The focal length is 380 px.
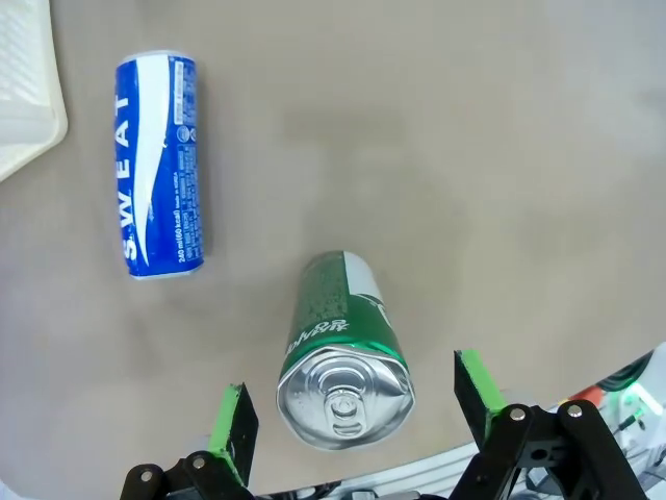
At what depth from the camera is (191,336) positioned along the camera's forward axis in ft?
0.877

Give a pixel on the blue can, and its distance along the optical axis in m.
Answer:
(159, 168), 0.190 m

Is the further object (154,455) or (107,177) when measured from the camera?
(154,455)

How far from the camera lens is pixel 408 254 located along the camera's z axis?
262mm

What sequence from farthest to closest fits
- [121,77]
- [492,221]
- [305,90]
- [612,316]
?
[612,316] > [492,221] > [305,90] > [121,77]

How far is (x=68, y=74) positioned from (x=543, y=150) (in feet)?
1.208

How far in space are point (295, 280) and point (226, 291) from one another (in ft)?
0.164

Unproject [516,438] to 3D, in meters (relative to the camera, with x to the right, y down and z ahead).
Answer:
(0.045, 0.045, 0.077)

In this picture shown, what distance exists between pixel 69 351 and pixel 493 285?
0.359m

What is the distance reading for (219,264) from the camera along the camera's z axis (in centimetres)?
25.5

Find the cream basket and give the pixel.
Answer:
[26, 73]

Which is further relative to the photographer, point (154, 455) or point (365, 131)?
point (154, 455)

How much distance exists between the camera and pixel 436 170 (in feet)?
0.815

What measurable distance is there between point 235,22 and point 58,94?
0.145 meters

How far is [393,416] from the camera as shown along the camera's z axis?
0.430 ft

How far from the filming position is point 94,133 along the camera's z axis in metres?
0.226

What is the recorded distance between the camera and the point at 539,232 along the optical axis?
0.263 meters

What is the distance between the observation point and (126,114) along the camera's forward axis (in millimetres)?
179

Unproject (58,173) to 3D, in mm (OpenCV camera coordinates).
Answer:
(-210, -63, 230)
